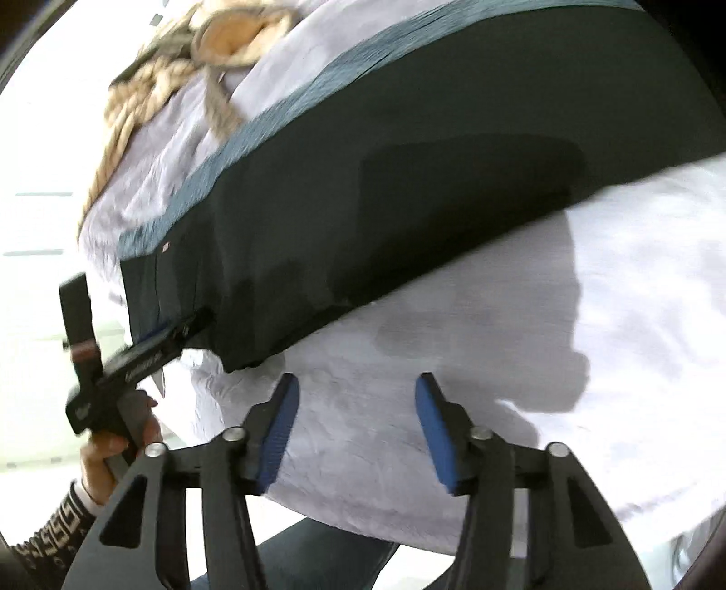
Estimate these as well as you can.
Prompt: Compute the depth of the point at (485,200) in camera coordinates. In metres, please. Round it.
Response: 0.11 m

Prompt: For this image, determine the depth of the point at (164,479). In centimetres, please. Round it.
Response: 5 cm

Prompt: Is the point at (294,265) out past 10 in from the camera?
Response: nope

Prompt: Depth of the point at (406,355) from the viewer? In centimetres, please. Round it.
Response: 14 cm

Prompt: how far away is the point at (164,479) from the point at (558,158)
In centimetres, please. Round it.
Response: 18 cm

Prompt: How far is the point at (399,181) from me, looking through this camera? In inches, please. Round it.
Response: 5 in

